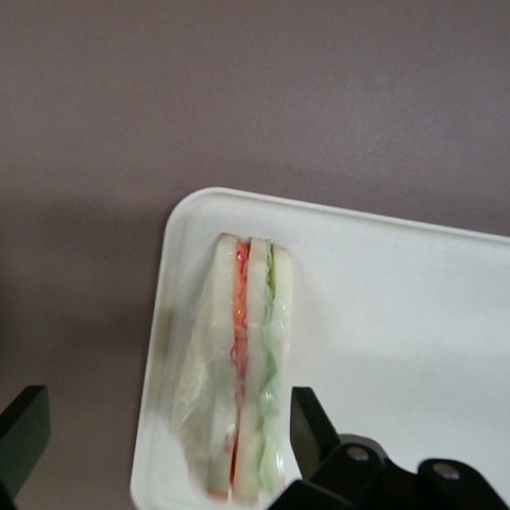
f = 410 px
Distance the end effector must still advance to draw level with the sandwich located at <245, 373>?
Close to 95 millimetres.
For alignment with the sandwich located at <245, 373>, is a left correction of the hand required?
No.
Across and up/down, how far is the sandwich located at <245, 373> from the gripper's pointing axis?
Shift 40 millimetres to the right and 36 millimetres down.
